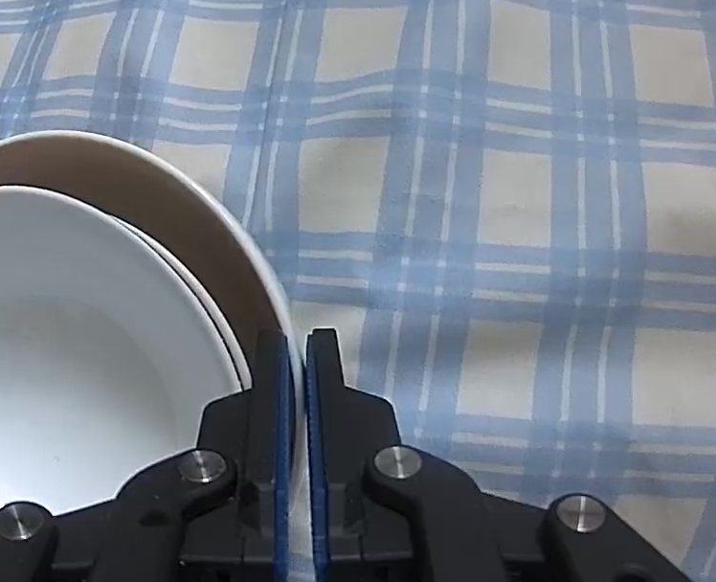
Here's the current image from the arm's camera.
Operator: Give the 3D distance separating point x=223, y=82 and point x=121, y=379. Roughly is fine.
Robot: Looks like 0.11 m.
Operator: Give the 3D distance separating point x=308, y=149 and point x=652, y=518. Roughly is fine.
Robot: Looks like 0.16 m.
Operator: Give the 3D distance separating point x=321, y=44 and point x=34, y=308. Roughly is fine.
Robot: Looks like 0.12 m.
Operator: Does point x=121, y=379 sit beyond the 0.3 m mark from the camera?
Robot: No.
